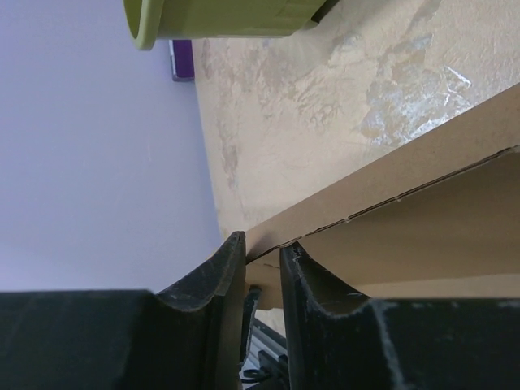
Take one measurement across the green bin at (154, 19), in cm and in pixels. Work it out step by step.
Real span ≈ 17.3 cm
Edges: (128, 25), (314, 25)
Apparent span = 314 - 128 = 186 px
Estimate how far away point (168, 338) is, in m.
0.046
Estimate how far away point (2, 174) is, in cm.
58.8
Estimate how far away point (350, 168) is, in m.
0.302
